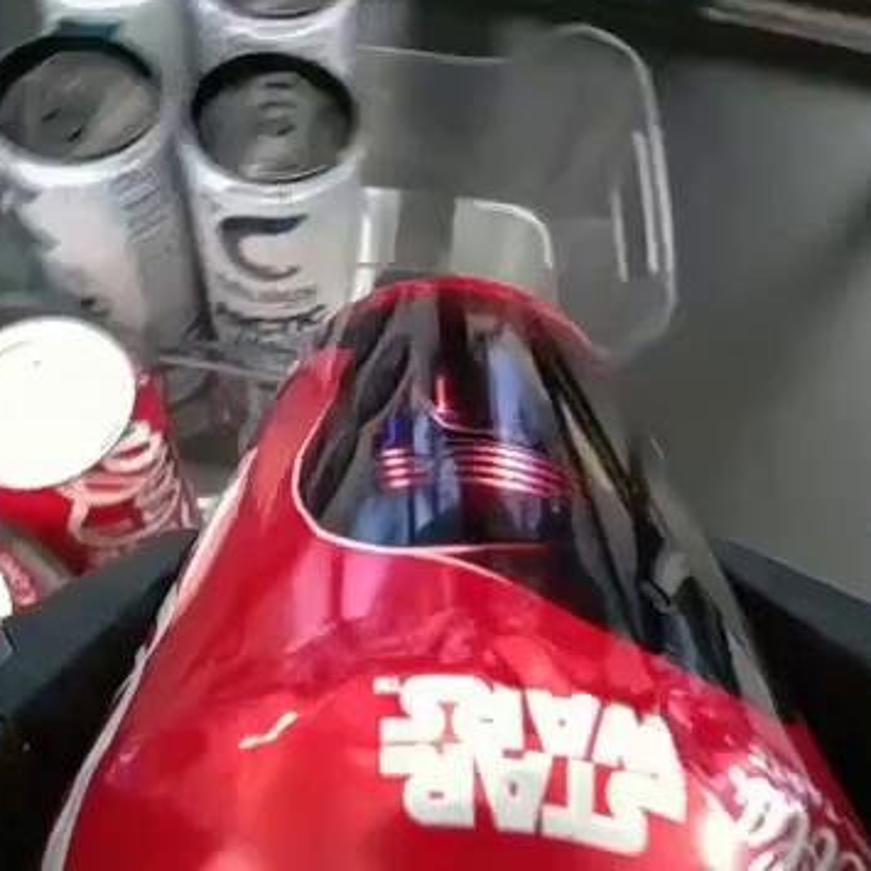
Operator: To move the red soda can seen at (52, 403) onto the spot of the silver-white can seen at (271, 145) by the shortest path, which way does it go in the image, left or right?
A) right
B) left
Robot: A)
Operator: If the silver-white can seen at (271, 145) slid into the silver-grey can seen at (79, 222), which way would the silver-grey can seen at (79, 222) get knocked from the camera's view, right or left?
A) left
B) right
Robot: A)
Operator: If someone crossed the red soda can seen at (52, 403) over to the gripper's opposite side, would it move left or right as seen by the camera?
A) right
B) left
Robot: A)
